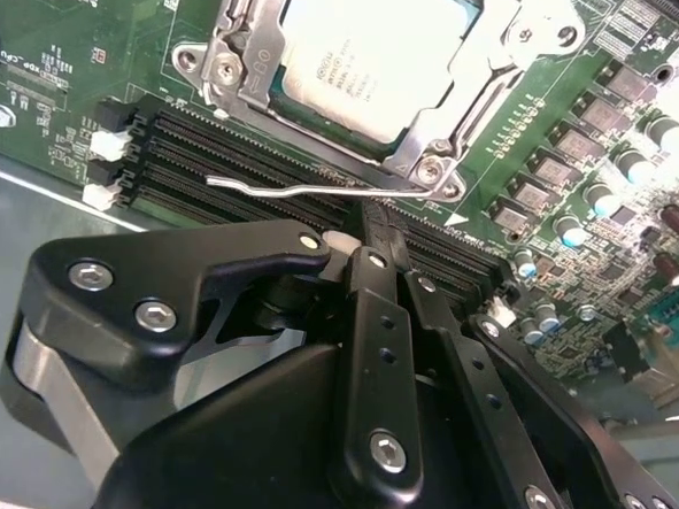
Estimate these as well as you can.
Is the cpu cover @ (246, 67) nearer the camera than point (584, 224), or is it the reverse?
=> The cpu cover @ (246, 67).
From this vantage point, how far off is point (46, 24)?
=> 5.2 inches.
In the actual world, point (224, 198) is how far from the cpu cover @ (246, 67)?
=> 1.9 inches.
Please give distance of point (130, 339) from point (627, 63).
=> 5.7 inches.
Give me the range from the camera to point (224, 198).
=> 6.4 inches.
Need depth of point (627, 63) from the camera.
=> 5.1 inches.
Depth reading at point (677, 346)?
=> 7.1 inches.
